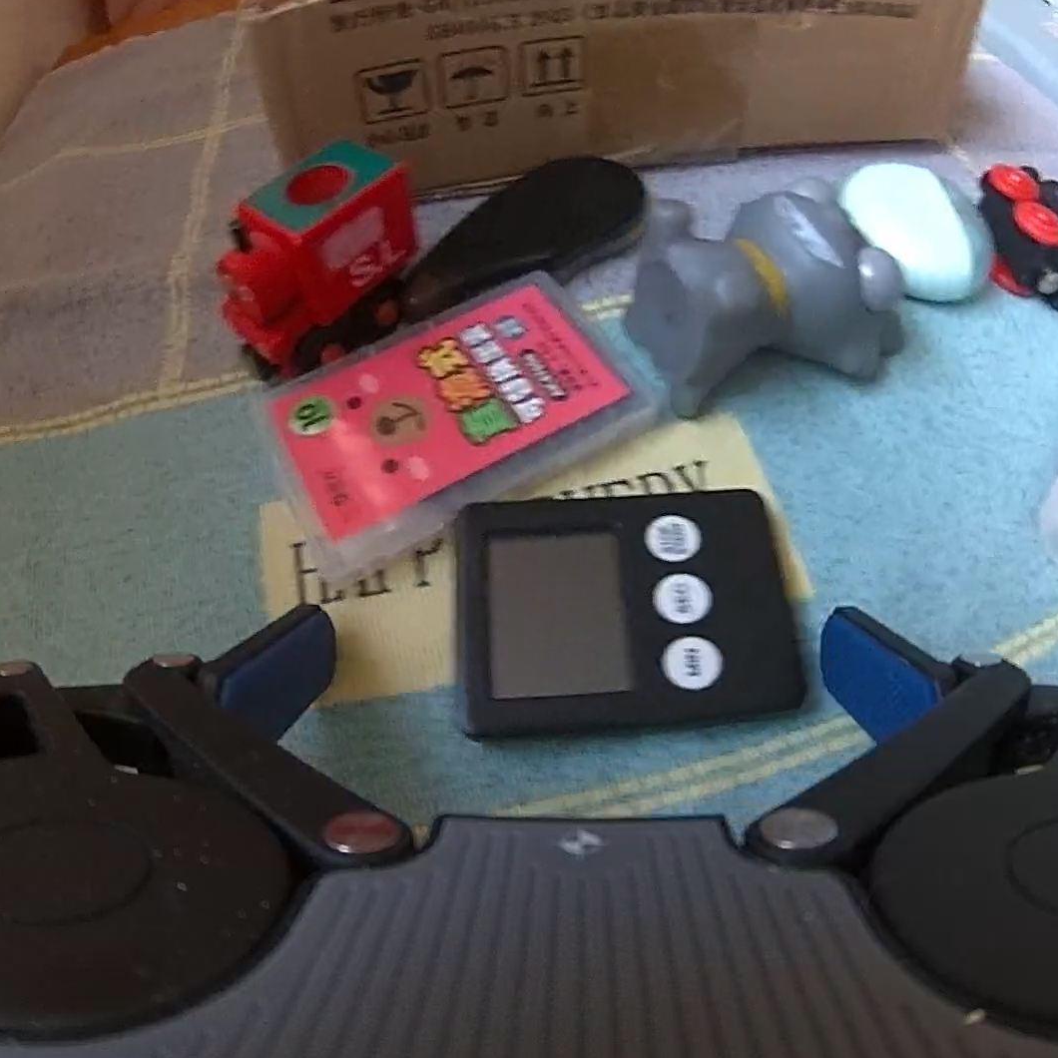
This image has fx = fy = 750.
- If the robot picked up the grey rubber toy animal, would it need to carry it left or right to reach the black digital timer?
- left
- What horizontal direction, left or right, takes the red toy train to the black digital timer in this picture?
- right
- camera frame: the location of the cardboard box at (834, 30) relative to the black digital timer at (607, 611), as left/right, up/down, forward/back distances?
- right: 8.0 cm, then up: 17.1 cm, then forward: 6.4 cm
- Is the black digital timer thinner than 4 cm across? Yes or no?
- no
- Toward the black digital timer in the image: is the grey rubber toy animal moved up or down?
- down
